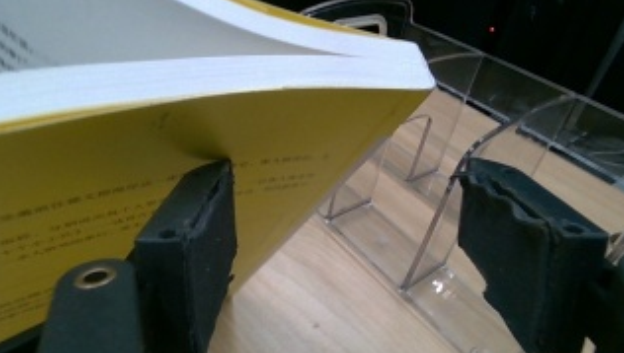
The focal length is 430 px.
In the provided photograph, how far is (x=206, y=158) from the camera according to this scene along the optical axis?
0.329 ft

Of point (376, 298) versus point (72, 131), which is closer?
point (72, 131)

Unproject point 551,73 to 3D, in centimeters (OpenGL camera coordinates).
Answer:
(112.2, 48.1, -198.0)

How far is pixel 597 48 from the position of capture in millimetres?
1852

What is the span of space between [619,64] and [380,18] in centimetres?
194.3

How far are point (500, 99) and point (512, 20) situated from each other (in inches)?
55.59

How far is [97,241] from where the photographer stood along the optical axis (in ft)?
0.396

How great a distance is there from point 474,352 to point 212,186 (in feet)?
0.803

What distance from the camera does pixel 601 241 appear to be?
6.9 centimetres

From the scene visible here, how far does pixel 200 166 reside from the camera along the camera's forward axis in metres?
0.094

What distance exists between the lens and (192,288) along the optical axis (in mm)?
68

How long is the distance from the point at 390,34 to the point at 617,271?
338mm

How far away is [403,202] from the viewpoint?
376mm

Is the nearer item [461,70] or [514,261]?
[514,261]

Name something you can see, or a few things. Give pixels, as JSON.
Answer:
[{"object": "yellow cover", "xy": [141, 178]}]

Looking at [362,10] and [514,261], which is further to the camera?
[362,10]

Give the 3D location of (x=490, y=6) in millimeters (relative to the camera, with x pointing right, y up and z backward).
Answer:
(637, 607, -1501)

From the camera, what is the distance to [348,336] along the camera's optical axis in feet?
0.874
